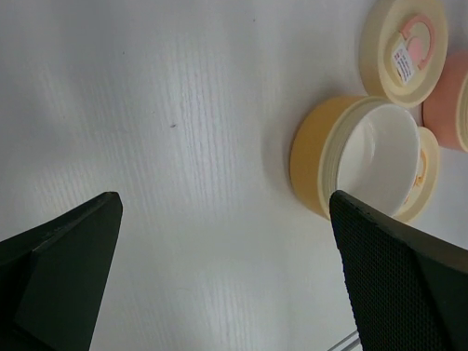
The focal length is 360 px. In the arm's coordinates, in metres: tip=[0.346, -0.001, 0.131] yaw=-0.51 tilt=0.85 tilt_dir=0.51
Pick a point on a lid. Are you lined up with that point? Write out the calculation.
Lid: pixel (404, 41)
Spot straight below the gripper: (137, 156)
Offset right in the picture ≈ 0.257 m
Offset up in the picture ≈ 0.089 m
Picture right, in the arm's axes = (cos(yaw), sin(yaw)) = (cos(-0.51), sin(-0.51)) = (0.873, -0.488)
Picture up, in the arm's axes = (-sin(yaw), cos(yaw)) = (0.488, 0.873)
Move = offset right · picture right + offset up · picture up = 0.257 · (0.873, -0.488) + 0.089 · (0.488, 0.873) = (0.268, -0.048) m
Target = tip + move = (0.346, -0.001) + (0.268, -0.048) = (0.614, -0.049) m
Distance to move = √(0.268² + (-0.048)²) = 0.272 m
Lined up (within 0.02 m)? 0.272 ≥ 0.02, so no
